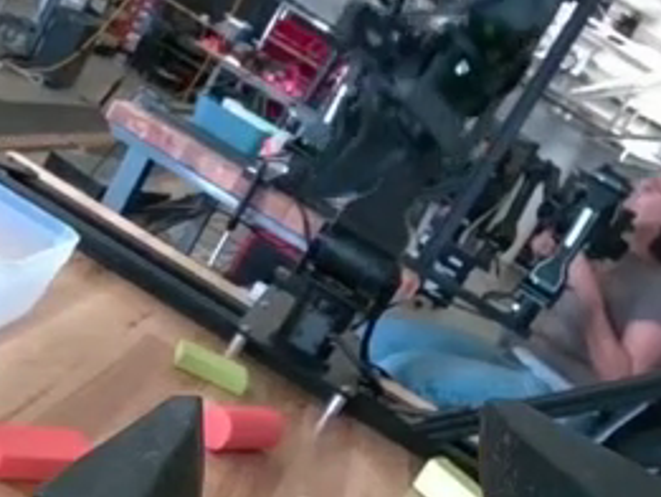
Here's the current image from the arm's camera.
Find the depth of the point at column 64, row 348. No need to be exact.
Close to 0.6 m.
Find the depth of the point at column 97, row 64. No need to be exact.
Close to 4.6 m.
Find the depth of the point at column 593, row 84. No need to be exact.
Close to 4.6 m.
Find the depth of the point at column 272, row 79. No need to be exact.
Close to 4.5 m.
